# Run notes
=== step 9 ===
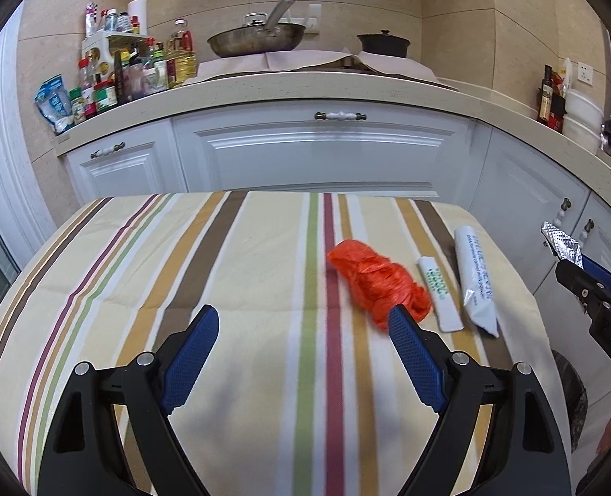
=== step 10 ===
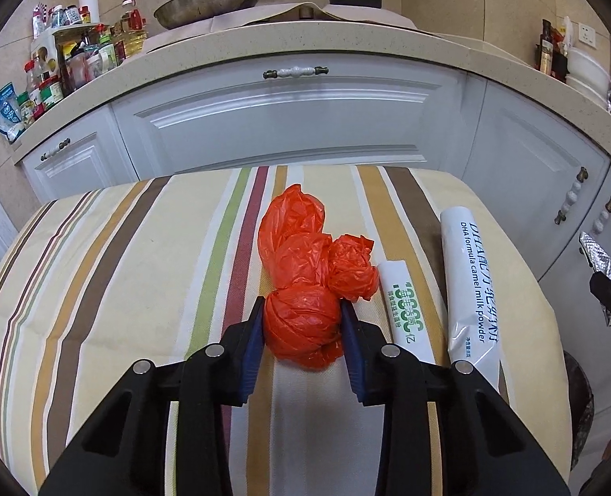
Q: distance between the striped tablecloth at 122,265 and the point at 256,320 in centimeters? 16
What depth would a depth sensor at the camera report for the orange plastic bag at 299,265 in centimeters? 11
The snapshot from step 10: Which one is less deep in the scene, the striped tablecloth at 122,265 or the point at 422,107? striped tablecloth at 122,265
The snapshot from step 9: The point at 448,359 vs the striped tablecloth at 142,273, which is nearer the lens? point at 448,359
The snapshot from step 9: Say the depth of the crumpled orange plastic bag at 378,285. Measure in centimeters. 17
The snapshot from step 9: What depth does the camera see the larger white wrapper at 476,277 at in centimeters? 20
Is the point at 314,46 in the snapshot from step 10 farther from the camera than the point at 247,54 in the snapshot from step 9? No
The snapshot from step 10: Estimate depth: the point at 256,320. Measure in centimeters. 10
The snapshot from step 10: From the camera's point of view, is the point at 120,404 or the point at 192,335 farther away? point at 192,335
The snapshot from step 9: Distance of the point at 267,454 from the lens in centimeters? 11
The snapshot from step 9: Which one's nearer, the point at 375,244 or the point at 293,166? point at 375,244
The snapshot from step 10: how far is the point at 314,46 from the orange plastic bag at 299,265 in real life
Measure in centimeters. 42
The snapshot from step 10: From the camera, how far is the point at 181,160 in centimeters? 47
